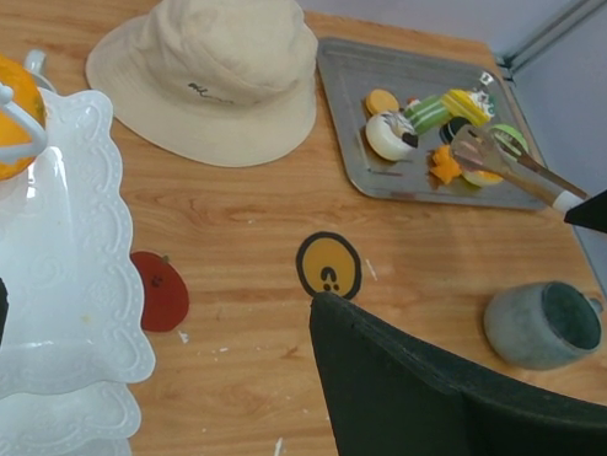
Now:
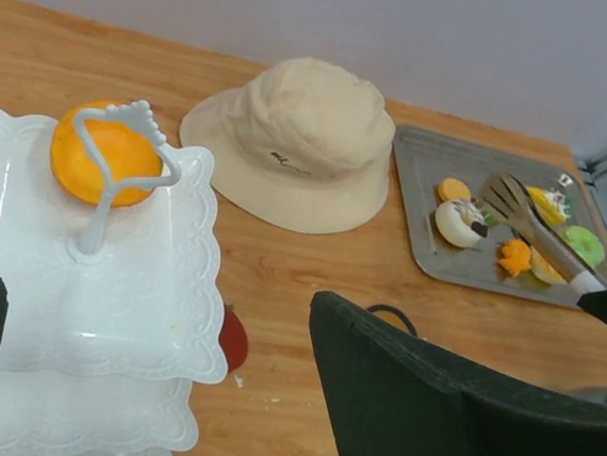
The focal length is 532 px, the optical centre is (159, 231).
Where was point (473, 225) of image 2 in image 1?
[404, 136]
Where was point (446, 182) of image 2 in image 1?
[373, 94]
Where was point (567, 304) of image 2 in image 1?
[498, 204]
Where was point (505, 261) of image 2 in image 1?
[437, 169]
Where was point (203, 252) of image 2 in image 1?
[111, 220]
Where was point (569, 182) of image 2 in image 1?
[490, 80]
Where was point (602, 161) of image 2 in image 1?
[518, 55]
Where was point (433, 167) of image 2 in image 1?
[359, 80]
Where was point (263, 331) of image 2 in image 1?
[203, 279]
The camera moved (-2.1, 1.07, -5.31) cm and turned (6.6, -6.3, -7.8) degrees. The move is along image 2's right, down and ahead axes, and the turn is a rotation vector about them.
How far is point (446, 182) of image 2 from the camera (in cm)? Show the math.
Match in image 1: (373, 94)
Lens distortion: small
With the camera's turn undone = (373, 94) rotated by (-6.6, 6.3, 7.8) degrees = (452, 187)
Parallax in x = 452 − 446 = 6 px, too small to triangulate
Estimated depth ≈ 75.6 cm
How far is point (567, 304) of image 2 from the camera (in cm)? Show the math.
Match in image 1: (498, 204)
Lens distortion: too large to triangulate
Estimated depth ≈ 72.1 cm
